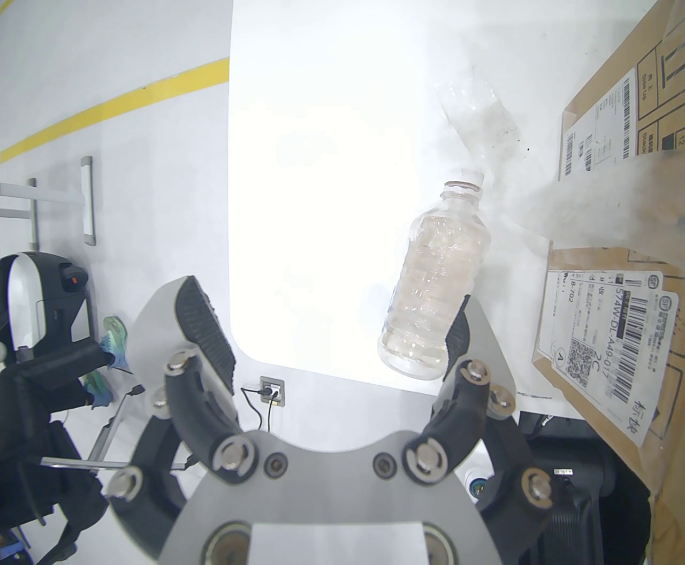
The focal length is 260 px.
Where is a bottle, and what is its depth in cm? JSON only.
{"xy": [448, 238], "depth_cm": 19.9}
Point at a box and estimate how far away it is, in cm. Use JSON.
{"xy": [612, 318], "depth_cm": 13.4}
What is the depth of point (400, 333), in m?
0.221
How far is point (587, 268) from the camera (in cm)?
16.4
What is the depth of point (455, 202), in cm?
20.7
